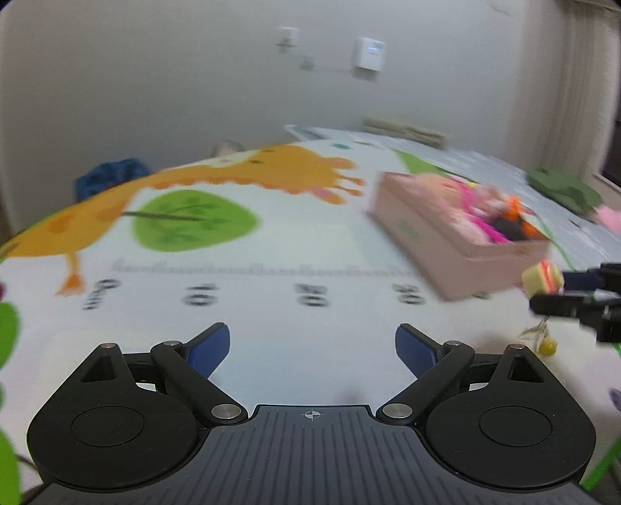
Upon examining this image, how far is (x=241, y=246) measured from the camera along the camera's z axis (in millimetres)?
308

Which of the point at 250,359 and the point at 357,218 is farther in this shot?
the point at 357,218

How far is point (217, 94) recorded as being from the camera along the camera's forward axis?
3.440 ft

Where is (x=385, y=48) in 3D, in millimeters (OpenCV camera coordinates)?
(354, -992, 1093)

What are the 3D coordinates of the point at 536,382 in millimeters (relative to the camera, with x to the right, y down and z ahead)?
(70, 39, 63)

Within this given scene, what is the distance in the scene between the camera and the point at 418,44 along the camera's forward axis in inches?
43.34

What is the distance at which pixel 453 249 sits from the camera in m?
0.263

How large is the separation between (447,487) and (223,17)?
1.365 m

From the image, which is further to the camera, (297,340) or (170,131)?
(170,131)

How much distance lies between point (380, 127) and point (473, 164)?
44.1 centimetres

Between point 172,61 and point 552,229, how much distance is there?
1464 millimetres

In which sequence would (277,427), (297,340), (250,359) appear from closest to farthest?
(277,427) → (250,359) → (297,340)

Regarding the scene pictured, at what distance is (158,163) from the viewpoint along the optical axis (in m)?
1.126

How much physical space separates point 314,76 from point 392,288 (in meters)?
1.181

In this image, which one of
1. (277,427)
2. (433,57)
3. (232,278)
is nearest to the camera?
(277,427)

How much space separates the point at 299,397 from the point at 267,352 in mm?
43

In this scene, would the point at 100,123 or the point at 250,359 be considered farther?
the point at 100,123

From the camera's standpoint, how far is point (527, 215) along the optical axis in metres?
0.540

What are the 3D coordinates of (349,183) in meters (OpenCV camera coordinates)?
(0.067, -0.129, 0.499)

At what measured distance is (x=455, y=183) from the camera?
1.104 feet

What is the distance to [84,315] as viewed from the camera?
0.190m

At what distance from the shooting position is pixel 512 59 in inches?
47.09

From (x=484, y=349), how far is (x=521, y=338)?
0.061 metres
